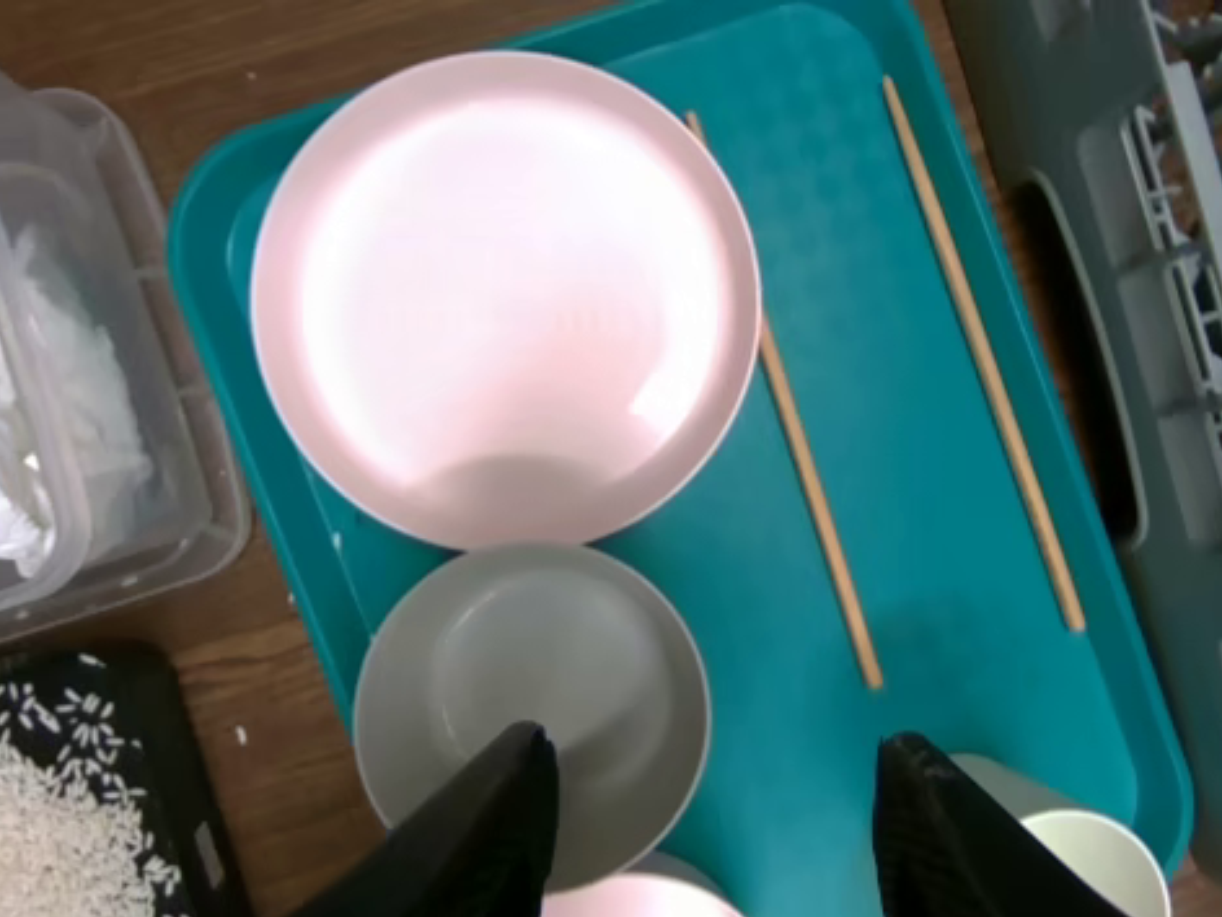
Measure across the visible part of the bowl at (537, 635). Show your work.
Actual size: about 12.1 cm
Opposite edges: (373, 641), (700, 771)
Size in the image = sqrt((700 - 373)^2 + (771 - 641)^2) = 352 px
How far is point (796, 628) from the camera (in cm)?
34.2
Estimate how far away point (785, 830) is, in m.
0.342
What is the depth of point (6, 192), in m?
0.248
